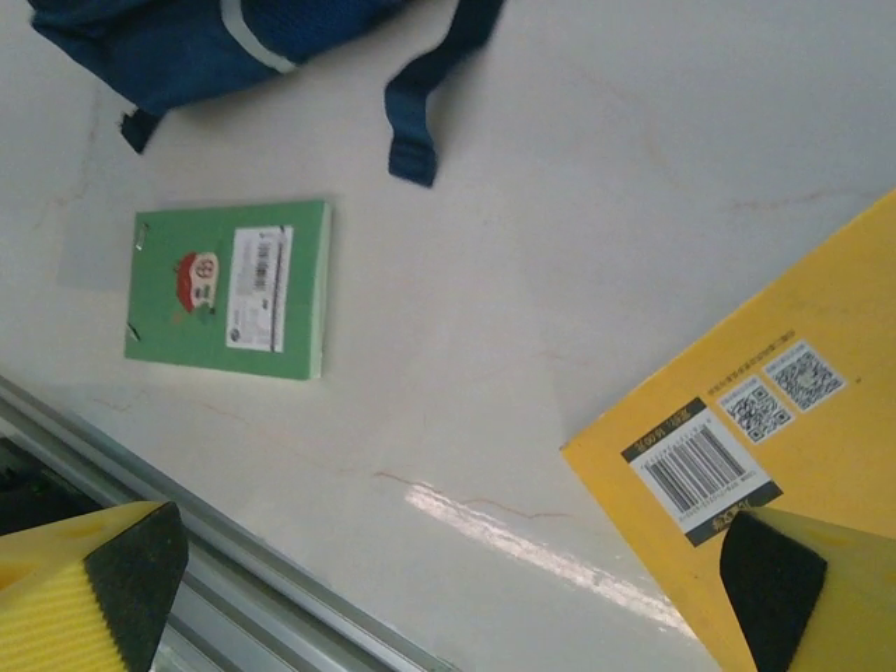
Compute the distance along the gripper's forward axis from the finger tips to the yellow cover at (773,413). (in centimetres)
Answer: 7.7 centimetres.
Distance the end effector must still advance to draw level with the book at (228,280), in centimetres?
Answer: 20.8 centimetres.
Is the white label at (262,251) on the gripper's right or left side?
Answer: Left.
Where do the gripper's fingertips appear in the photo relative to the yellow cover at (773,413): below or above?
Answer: Below.
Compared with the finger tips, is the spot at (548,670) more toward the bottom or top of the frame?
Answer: Bottom.
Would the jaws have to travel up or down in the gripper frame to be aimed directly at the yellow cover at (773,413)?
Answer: Down.
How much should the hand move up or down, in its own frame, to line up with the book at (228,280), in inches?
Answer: 1.3 inches down.
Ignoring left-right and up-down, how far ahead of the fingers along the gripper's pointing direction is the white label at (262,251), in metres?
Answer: 0.206 metres.
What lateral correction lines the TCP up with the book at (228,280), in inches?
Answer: 4.7 inches left.
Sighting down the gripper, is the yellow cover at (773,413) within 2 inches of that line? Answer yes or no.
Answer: No.
